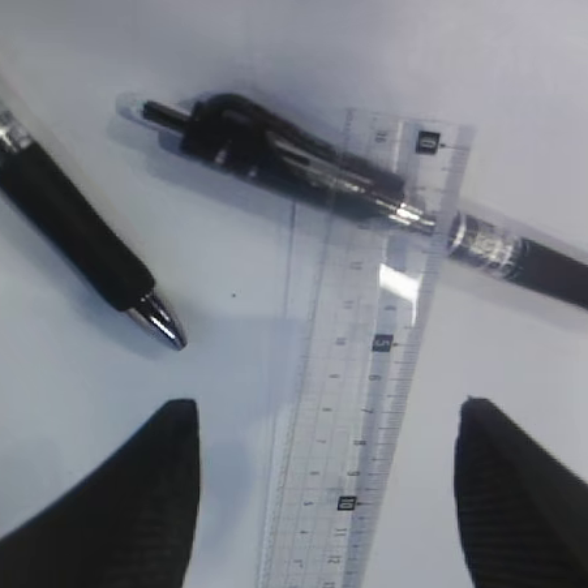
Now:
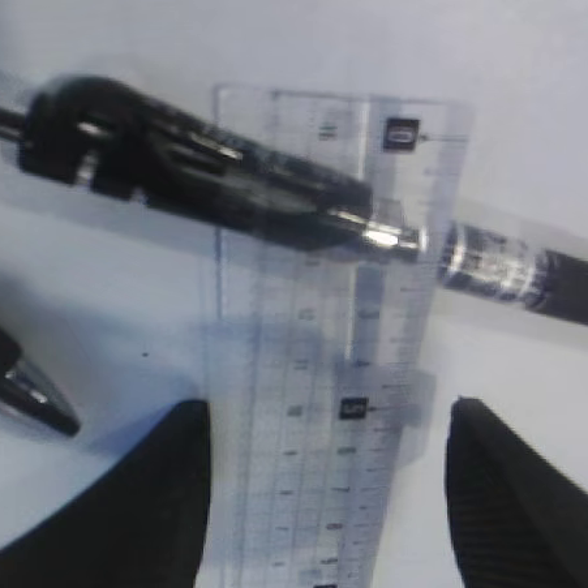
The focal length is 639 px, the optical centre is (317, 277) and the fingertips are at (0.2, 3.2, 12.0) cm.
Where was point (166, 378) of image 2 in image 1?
[247, 313]
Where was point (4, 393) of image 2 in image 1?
[141, 309]
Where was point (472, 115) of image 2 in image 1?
[475, 132]
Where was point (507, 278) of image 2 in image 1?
[493, 252]
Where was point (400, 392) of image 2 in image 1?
[416, 332]
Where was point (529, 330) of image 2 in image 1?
[505, 298]
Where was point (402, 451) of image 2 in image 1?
[413, 382]
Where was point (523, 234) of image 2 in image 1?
[506, 224]
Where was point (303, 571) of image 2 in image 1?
[332, 481]
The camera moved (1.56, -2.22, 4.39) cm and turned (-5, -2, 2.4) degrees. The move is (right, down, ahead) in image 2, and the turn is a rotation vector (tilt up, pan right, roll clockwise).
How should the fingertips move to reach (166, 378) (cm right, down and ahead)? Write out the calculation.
In image 1: (247, 313)
Lens distortion: small
Corrected for the turn = (247, 313) rotated by (5, 2, -2.4) degrees = (270, 260)
Disparity in y = 260 - 378 = -118 px
Pixels from centre = 260 - 277 = -17 px
Depth = (focal length * move down - pixels from centre * move ahead) / disparity = (639 * (-2.22) - (-17) * 4.39) / (-118) = (-1418.58 - (-74.63)) / (-118) = -1343.95 / (-118) = 11.4 cm
Right of the camera = (x - centre x) * depth / focal length = (166 - 317) * 11.4 / 639 = -2.7 cm
Down from the camera = (y - centre y) * depth / focal length = (378 - 277) * 11.4 / 639 = 1.8 cm
Offset = (right, down, depth) - fingertips = (-2.7, 1.8, 11.4) - (0.2, 3.2, 12.0) = (-2.9, -1.4, -0.6) cm
Between the fingers? maybe
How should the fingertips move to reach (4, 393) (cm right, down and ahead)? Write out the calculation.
In image 1: (141, 309)
Lens distortion: small
Corrected for the turn = (141, 309) rotated by (5, 2, -2.4) degrees = (165, 260)
Disparity in x = 165 - 4 = 161 px
Pixels from centre = 165 - 317 = -152 px
Depth = (focal length * move right - pixels from centre * move ahead) / disparity = (639 * 1.56 - (-152) * 4.39) / 161 = (996.84 - (-667.28)) / 161 = 1664.12 / 161 = 10.3 cm
Right of the camera = (x - centre x) * depth / focal length = (4 - 317) * 10.3 / 639 = -5.0 cm
Down from the camera = (y - centre y) * depth / focal length = (393 - 277) * 10.3 / 639 = 1.9 cm
Offset = (right, down, depth) - fingertips = (-5.0, 1.9, 10.3) - (0.2, 3.2, 12.0) = (-5.2, -1.3, -1.7) cm
Between the fingers? no
